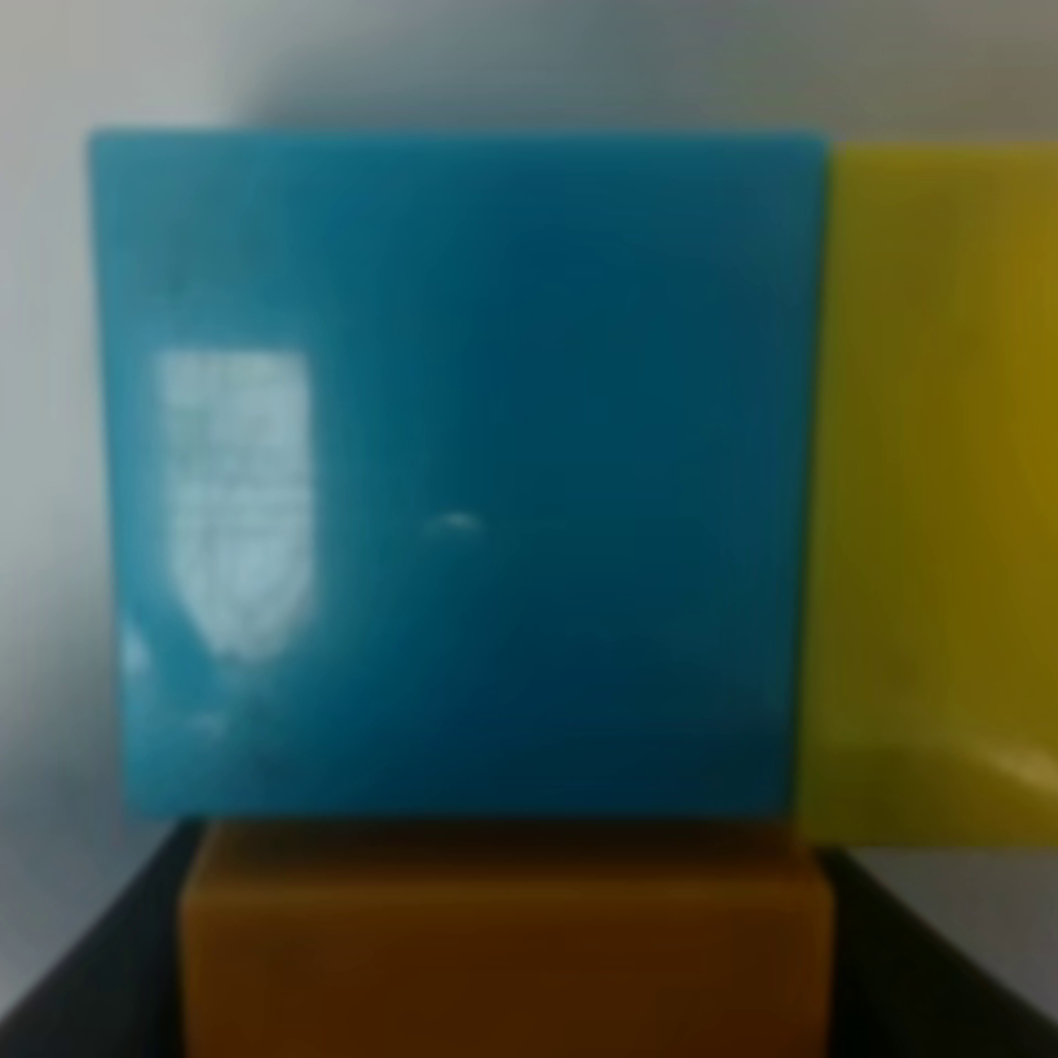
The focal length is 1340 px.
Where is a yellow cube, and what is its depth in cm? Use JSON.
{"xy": [975, 486], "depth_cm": 8.1}
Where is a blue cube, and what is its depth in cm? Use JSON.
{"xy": [457, 474], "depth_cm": 8.1}
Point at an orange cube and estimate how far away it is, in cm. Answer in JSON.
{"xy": [503, 937], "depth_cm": 9.1}
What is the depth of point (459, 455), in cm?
8.1
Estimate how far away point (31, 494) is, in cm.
12.3
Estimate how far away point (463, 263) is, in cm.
7.9
